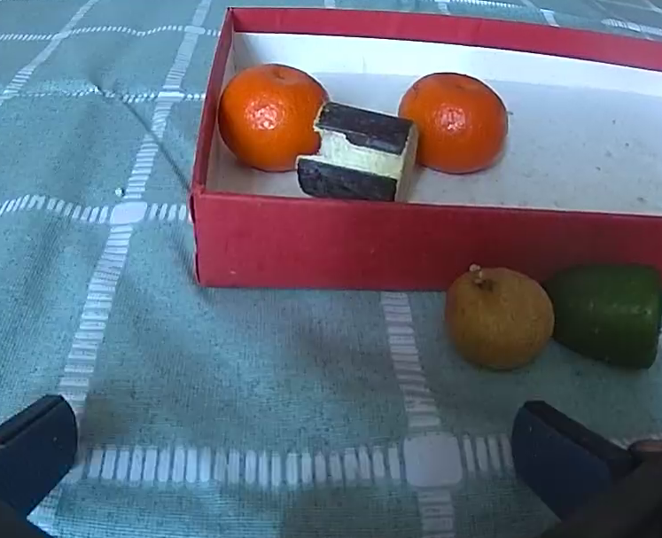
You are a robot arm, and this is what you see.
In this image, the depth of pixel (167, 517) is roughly 5.4 inches.
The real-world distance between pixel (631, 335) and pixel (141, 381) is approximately 5.3 inches.
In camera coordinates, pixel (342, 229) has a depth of 7.3 inches.
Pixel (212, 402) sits 6.5 inches from the camera.
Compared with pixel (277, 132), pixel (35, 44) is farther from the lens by 5.1 inches.
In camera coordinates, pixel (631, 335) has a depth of 6.8 inches.
